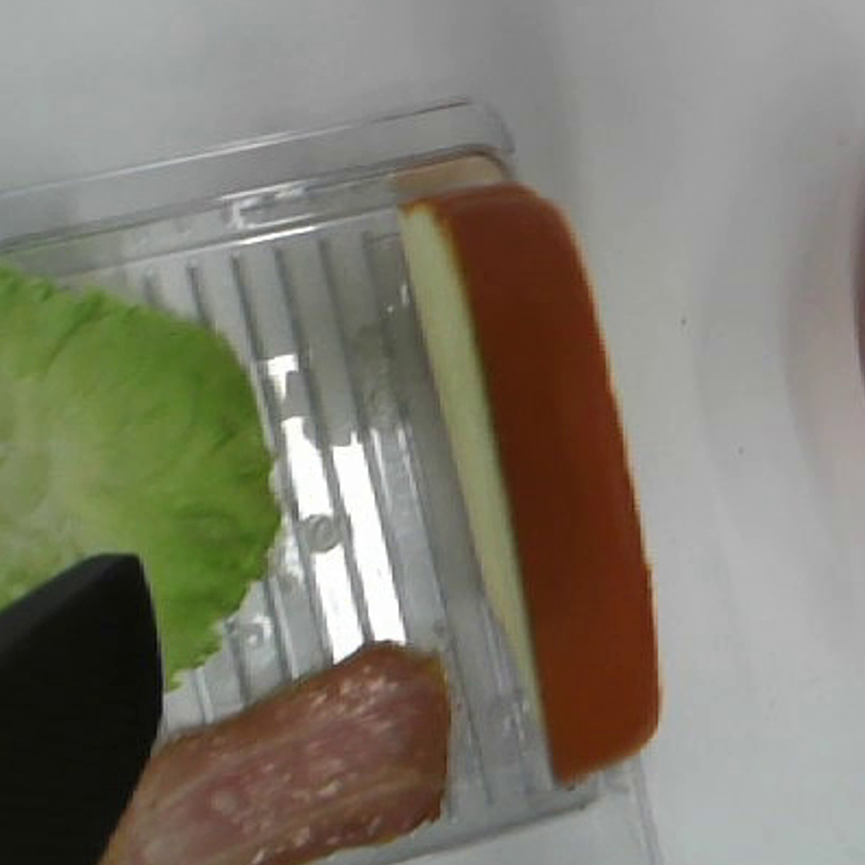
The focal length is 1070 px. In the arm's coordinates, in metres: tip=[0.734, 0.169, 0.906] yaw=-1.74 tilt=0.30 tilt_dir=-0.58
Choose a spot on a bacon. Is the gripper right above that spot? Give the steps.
Bacon: pixel (330, 765)
Going straight down, the gripper lands at: (551, 545)
Gap right in the picture ~ -0.042 m
Gap up in the picture ~ -0.094 m
Picture right, in the arm's axes = (cos(yaw), sin(yaw)) = (cos(-1.74), sin(-1.74)) = (-0.168, -0.986)
Picture up, in the arm's axes = (-sin(yaw), cos(yaw)) = (0.986, -0.168)
Move = gap right * picture right + gap up * picture up = -0.042 * (-0.168, -0.986) + (-0.094) * (0.986, -0.168) = (-0.086, 0.057) m
New position = tip + move = (0.734, 0.169) + (-0.086, 0.057) = (0.648, 0.226) m
Length of the move = sqrt((-0.086)**2 + 0.057**2) = 0.103 m
Lined up (within 0.02 m)? 0.103 >= 0.02, so no
